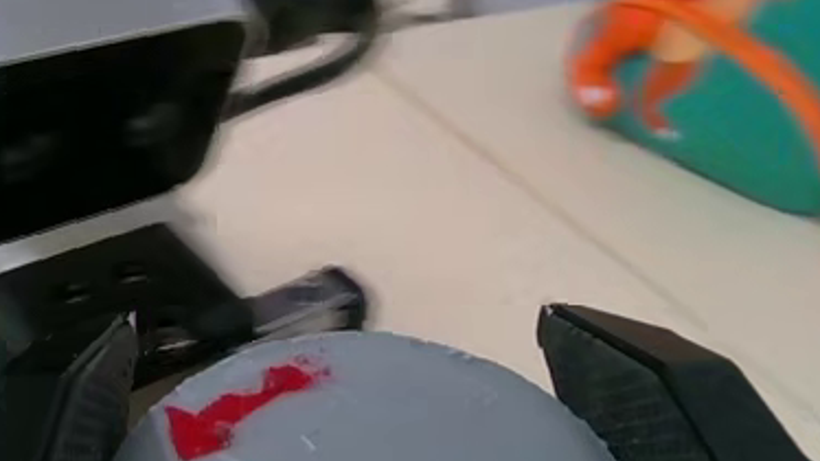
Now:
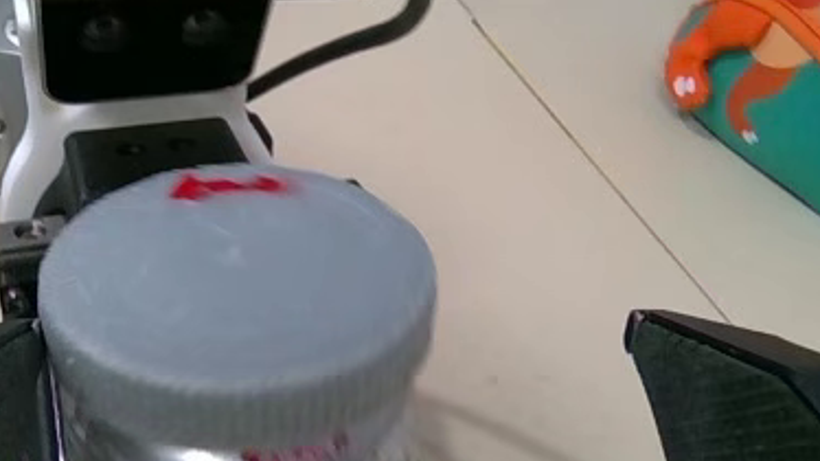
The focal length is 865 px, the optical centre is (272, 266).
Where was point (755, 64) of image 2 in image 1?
[658, 63]
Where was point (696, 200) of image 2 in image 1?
[628, 205]
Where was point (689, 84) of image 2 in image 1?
[596, 93]
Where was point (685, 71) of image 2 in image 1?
[590, 81]
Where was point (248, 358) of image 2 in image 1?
moved
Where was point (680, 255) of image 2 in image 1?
[627, 262]
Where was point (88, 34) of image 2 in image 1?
moved
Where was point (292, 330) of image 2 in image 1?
moved
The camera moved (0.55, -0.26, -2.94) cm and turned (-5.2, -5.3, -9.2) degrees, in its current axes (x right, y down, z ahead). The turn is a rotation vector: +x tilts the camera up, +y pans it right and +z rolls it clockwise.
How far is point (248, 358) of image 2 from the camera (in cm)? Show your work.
Same point in image 1: it moved, so can't triangulate
Depth ≈ 8.8 cm
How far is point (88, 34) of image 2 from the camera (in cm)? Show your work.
Same point in image 1: it moved, so can't triangulate
Depth ≈ 15.5 cm
